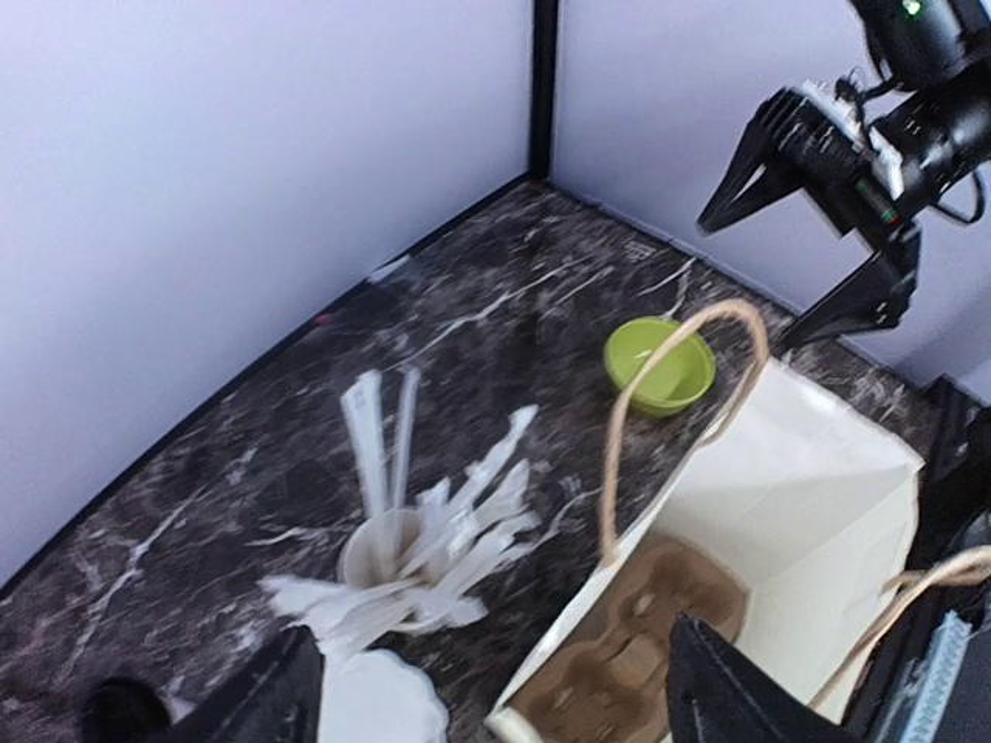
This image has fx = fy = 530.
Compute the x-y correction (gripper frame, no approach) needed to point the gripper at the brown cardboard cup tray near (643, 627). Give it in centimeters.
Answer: right: 12.0 centimeters, down: 24.0 centimeters
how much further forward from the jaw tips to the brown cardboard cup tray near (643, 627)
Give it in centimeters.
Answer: about 19.2 centimeters
